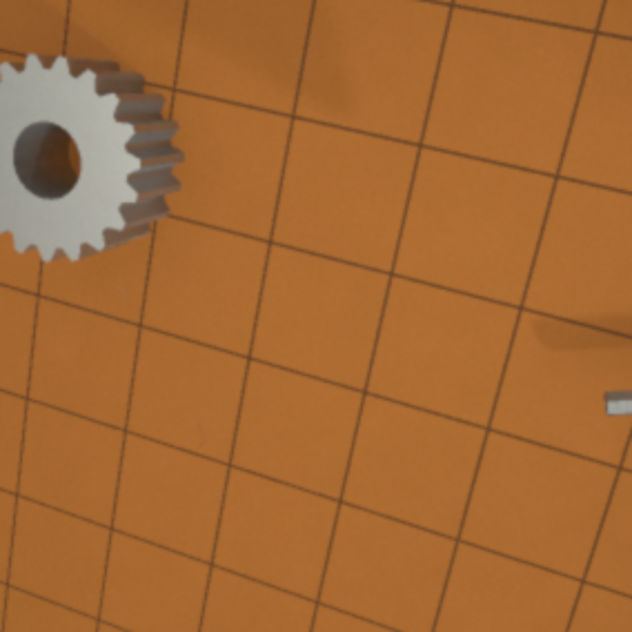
Weighing the surface at column 139, row 526 against the gear at column 41, row 163 for camera distance, the nearer is the gear at column 41, row 163.
The gear at column 41, row 163 and the surface at column 397, row 461 sit about 102 millimetres from each other.
Looking through the camera, the surface at column 397, row 461 is about 180 millimetres away.
The distance of the surface at column 341, row 628 from the surface at column 555, row 423 is about 74 millimetres.
The distance between the lens and the surface at column 381, row 597 is 190 millimetres.
The distance from the camera to the surface at column 341, row 628 is 195 millimetres.
